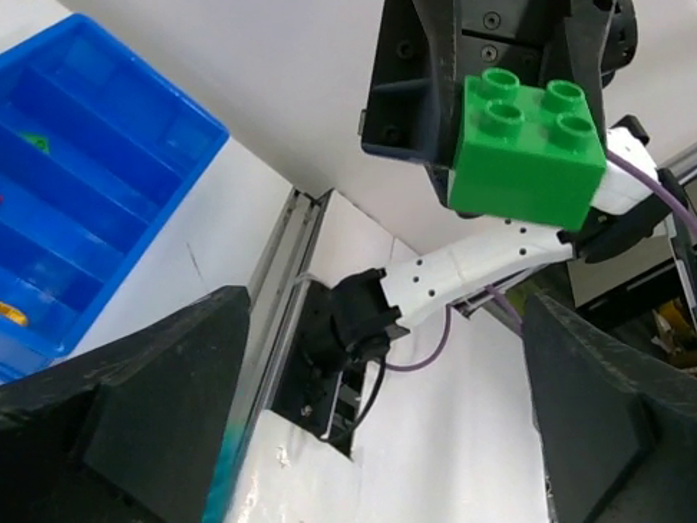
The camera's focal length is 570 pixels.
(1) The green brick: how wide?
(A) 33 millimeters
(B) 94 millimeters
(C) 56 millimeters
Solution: (A)
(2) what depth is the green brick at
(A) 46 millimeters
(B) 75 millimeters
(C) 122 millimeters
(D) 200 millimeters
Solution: (C)
